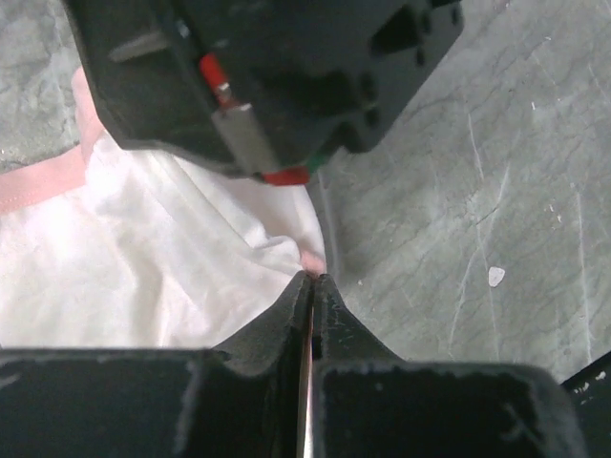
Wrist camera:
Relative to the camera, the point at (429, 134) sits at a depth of 19.1 centimetres.
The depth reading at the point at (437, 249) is 19.8 centimetres.
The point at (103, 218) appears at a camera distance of 18.2 centimetres.
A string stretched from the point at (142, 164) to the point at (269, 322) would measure 10.6 centimetres.
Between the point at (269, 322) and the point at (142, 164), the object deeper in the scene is the point at (142, 164).
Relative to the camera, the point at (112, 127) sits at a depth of 11.7 centimetres.
